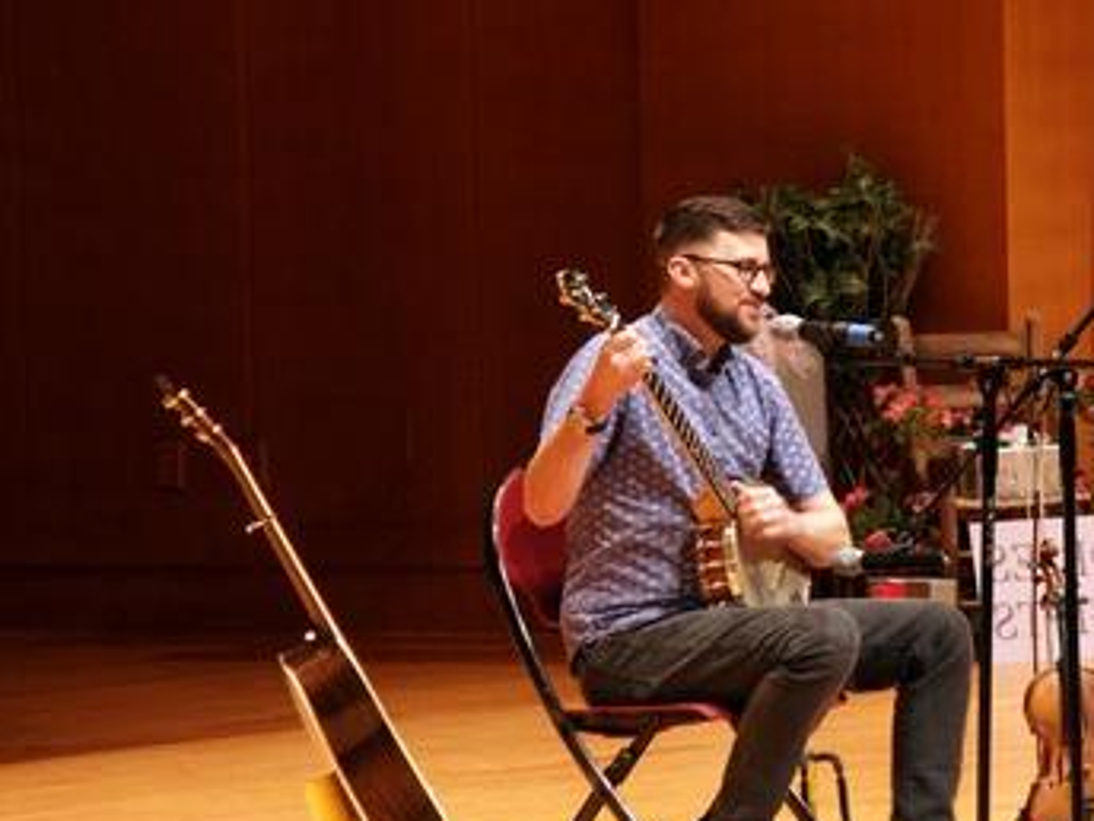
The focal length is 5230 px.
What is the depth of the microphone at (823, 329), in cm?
836.0
